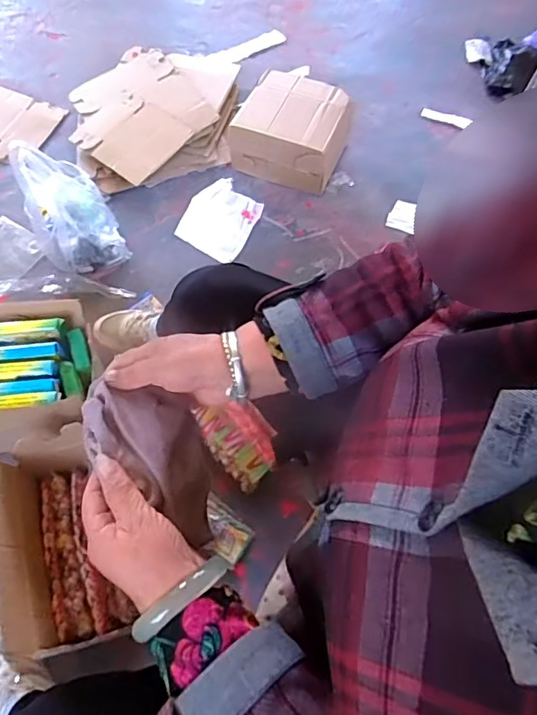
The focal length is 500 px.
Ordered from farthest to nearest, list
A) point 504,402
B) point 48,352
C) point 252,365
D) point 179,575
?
point 48,352 → point 252,365 → point 179,575 → point 504,402

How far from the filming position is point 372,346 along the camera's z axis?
42.8cm

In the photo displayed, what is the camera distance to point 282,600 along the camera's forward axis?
56.4 centimetres

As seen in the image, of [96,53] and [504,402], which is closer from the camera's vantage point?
[504,402]

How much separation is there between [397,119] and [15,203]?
101.3 cm

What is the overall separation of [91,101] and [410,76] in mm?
910

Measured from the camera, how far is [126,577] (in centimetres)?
36.2

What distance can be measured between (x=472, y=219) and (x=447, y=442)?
3.655 feet

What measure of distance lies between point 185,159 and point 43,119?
1.557ft

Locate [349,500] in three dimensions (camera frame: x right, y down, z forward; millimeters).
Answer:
(47, 83, 329)

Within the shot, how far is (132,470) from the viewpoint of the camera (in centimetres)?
40.7

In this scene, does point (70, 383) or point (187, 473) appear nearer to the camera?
point (187, 473)

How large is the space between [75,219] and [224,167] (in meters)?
0.415

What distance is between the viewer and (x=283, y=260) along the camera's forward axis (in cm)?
109.9

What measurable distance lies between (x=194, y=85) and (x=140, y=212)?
417 millimetres

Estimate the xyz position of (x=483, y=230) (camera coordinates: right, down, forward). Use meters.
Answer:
(0.510, -0.314, 1.241)

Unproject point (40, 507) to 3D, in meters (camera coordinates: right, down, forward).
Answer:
(-0.344, 0.221, 0.767)

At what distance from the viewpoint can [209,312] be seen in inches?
21.73

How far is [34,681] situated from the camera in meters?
0.681

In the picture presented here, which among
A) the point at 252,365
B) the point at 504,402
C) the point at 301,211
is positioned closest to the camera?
the point at 504,402

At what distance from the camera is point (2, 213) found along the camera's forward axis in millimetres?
1122

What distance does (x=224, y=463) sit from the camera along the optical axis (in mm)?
875

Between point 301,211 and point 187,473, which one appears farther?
point 301,211
